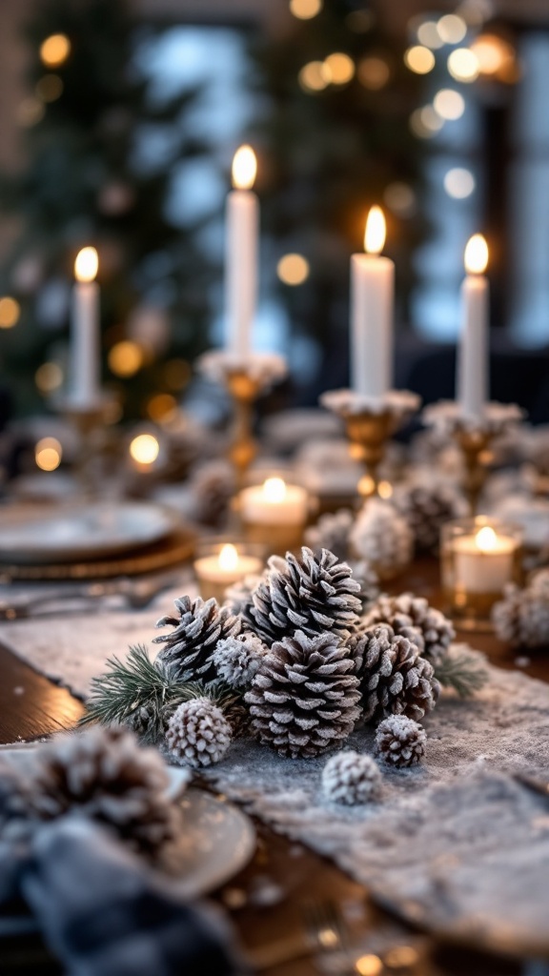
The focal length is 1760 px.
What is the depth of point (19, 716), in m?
1.03
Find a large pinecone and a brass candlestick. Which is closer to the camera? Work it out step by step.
Large pinecone: at (304, 696), depth ≈ 95.2 cm
Brass candlestick: at (370, 427), depth ≈ 133.5 cm
Comparison: 95.2 < 133.5
Closer: large pinecone
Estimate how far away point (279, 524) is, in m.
1.41
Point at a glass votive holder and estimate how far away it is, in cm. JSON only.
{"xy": [477, 567], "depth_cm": 122.5}
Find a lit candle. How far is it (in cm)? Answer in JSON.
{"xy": [241, 253], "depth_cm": 145.6}
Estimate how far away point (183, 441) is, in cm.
181.9
